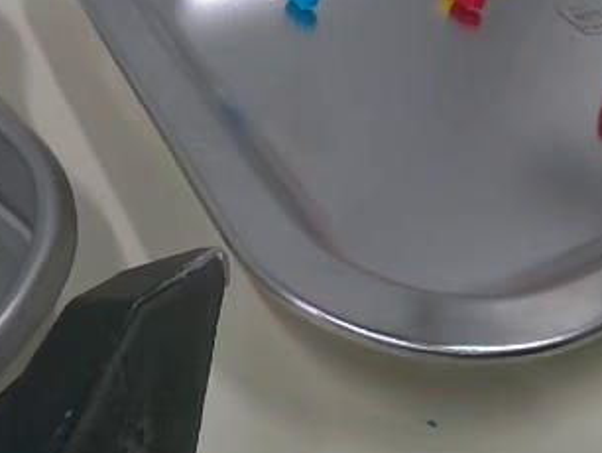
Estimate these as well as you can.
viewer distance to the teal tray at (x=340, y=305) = not in view
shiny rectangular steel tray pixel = (x=386, y=160)
